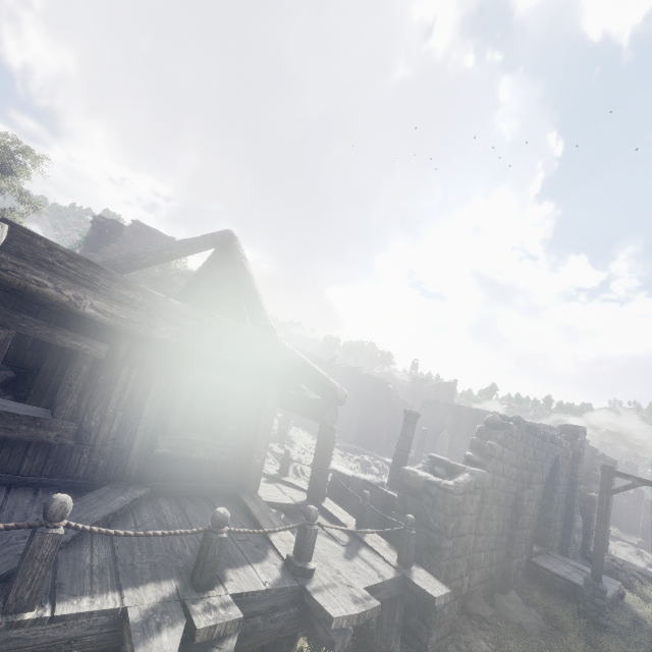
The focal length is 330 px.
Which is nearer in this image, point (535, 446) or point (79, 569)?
point (79, 569)

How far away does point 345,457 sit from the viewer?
22.1 meters

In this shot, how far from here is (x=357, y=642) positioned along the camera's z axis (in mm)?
6219

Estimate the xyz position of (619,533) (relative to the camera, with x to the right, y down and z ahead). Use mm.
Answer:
(41275, 29114, 45781)

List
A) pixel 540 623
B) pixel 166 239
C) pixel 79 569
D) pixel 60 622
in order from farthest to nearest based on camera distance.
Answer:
pixel 166 239
pixel 540 623
pixel 79 569
pixel 60 622

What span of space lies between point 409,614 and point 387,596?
255 centimetres

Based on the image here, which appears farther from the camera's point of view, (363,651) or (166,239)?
(166,239)

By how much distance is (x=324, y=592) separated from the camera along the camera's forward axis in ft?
13.5

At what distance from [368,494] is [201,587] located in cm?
400

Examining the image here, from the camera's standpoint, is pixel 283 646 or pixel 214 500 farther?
pixel 214 500

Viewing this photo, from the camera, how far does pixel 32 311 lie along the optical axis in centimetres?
432

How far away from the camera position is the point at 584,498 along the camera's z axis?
1998cm

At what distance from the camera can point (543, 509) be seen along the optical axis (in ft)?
47.6

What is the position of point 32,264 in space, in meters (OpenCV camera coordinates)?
(-3.87, -0.81, 4.29)

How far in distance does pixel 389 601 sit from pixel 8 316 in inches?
276

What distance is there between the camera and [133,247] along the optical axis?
25078 mm

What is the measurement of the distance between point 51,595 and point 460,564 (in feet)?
24.8

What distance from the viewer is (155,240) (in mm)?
26062

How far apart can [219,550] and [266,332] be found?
3.77m

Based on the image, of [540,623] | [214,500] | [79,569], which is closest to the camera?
[79,569]

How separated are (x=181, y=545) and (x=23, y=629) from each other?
1.72 meters

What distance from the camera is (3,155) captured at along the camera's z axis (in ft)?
47.7

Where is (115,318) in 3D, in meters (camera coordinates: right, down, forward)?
(-3.08, -0.11, 4.78)
